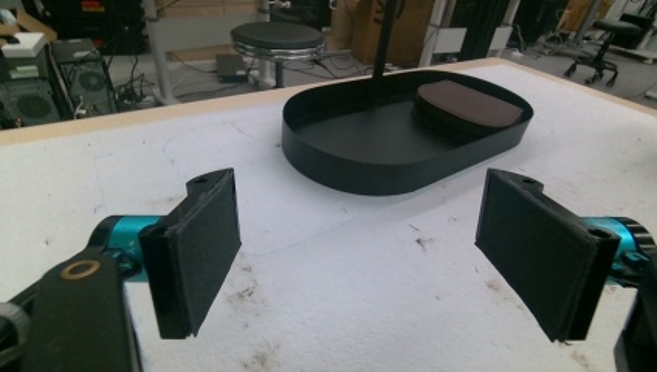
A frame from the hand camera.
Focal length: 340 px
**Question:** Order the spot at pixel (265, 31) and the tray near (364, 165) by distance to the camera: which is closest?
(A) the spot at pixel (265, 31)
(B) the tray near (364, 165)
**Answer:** B

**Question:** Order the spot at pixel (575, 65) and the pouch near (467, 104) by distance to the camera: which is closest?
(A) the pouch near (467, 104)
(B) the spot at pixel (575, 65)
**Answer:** A

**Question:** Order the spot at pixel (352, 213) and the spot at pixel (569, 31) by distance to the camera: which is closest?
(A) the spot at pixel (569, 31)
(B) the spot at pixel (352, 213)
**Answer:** B

